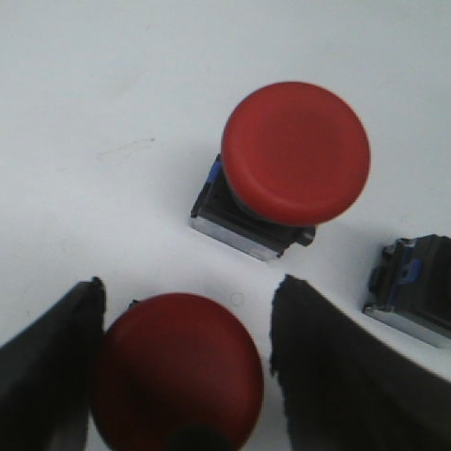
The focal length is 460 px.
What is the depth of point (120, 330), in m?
0.104
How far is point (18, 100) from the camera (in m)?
0.193
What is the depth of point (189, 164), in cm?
19.3
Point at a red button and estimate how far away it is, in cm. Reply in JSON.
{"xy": [296, 154], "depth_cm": 11.7}
